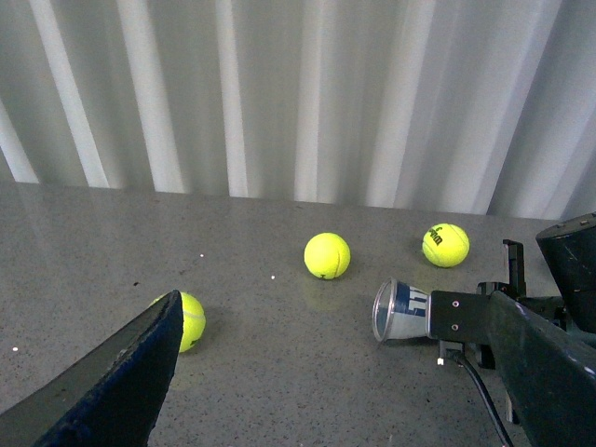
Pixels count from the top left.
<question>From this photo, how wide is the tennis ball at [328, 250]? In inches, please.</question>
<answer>2.5</answer>
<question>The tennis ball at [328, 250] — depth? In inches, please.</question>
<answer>20.6</answer>
